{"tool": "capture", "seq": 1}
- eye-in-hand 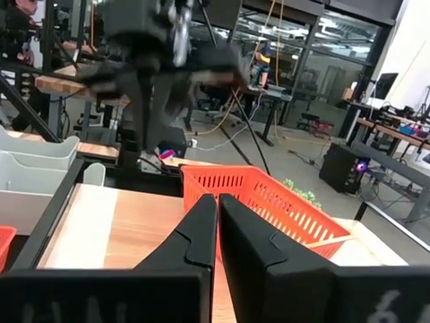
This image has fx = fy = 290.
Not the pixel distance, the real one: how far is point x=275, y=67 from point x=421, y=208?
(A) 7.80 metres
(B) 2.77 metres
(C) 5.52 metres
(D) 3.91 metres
(B) 2.77 metres
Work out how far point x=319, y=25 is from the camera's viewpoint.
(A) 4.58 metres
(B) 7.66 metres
(A) 4.58 metres
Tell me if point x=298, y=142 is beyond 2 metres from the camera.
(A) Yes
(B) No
(A) Yes
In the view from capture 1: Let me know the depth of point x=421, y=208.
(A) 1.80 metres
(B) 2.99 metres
(B) 2.99 metres
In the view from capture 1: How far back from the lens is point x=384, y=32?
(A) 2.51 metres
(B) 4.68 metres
(B) 4.68 metres
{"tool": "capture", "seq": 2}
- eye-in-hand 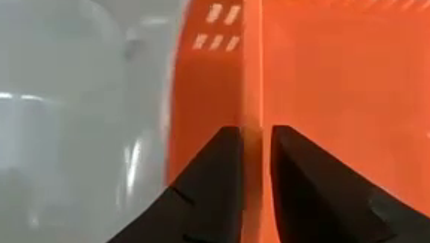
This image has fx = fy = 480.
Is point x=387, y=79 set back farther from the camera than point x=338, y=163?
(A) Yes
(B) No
(A) Yes
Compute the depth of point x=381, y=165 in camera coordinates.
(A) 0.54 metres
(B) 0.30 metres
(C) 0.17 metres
(C) 0.17 metres
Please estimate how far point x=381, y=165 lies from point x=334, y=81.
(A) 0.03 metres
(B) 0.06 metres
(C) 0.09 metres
(A) 0.03 metres
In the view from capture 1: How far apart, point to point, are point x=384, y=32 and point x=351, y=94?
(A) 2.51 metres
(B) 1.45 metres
(B) 1.45 metres
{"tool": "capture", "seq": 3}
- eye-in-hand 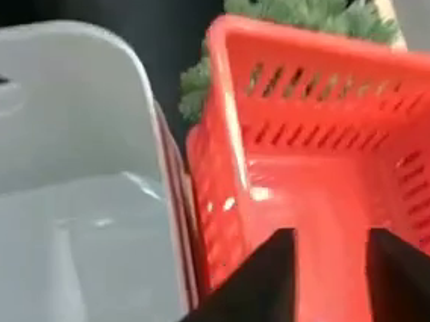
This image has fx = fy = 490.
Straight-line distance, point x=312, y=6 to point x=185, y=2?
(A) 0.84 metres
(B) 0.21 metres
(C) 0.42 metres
(B) 0.21 metres
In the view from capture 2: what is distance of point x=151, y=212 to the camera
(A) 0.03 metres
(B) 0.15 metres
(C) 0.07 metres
(C) 0.07 metres
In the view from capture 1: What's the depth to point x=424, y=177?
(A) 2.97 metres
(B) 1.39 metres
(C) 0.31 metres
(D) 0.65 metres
(A) 2.97 metres
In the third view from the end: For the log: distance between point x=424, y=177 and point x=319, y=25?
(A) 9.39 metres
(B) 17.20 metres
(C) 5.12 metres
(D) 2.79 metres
(D) 2.79 metres
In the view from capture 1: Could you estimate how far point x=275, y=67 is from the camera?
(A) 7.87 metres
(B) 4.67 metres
(B) 4.67 metres
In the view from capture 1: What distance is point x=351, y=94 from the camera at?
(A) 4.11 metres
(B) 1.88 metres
(A) 4.11 metres
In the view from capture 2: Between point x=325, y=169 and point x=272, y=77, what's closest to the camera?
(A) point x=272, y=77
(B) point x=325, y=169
(B) point x=325, y=169
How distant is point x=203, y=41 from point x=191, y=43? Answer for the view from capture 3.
0.01 metres
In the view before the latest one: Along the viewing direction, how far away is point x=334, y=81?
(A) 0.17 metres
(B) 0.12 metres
(A) 0.17 metres
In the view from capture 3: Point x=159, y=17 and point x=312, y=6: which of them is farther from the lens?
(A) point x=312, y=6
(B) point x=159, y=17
(B) point x=159, y=17
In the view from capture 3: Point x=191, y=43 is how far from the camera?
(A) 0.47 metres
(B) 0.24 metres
(A) 0.47 metres
